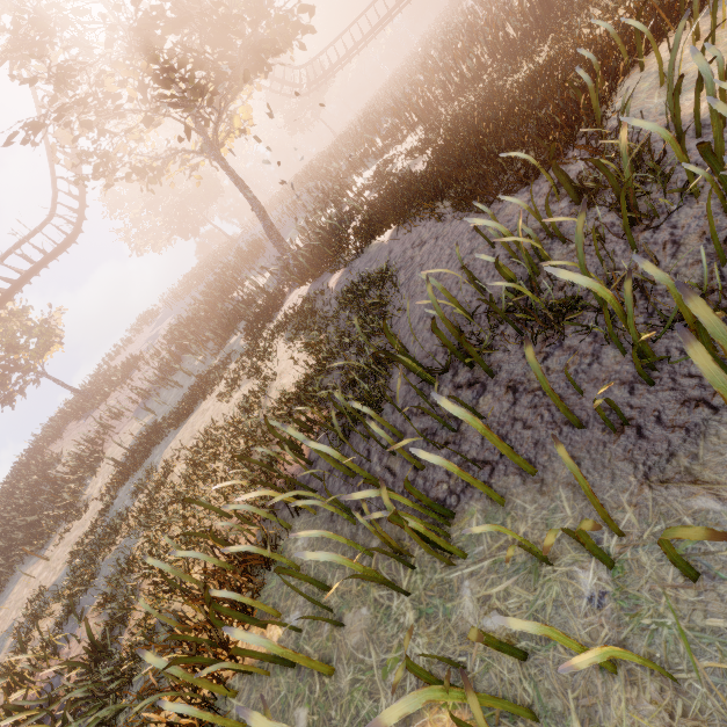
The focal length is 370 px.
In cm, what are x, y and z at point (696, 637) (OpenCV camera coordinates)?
(159, 131, 178)

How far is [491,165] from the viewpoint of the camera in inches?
274

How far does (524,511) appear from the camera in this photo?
278 cm

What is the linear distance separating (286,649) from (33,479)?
2964 cm

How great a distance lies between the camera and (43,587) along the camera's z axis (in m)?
12.8

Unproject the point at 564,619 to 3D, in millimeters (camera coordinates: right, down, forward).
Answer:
(1184, 1512, 2199)

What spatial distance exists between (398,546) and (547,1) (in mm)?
19250

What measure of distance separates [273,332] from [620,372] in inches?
420

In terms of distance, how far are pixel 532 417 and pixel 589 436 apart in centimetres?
52

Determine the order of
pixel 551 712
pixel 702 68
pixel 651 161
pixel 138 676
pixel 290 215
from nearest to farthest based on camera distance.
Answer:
pixel 551 712 → pixel 702 68 → pixel 651 161 → pixel 138 676 → pixel 290 215

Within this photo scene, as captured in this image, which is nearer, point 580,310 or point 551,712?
point 551,712

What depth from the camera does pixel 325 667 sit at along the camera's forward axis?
3.10 metres

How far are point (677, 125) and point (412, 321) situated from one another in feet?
12.7

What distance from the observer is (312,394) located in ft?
24.1

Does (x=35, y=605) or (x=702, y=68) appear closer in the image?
(x=702, y=68)

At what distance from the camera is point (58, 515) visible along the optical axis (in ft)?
55.3

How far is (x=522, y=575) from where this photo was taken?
2.52 m

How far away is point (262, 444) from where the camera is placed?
23.6 feet

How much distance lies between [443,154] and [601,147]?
605cm

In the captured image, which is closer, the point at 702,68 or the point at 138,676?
the point at 702,68

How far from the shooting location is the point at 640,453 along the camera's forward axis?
8.01ft

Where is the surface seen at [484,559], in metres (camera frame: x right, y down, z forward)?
(0.90, 1.46, 2.78)

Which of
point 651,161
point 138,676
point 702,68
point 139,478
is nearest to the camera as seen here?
point 702,68
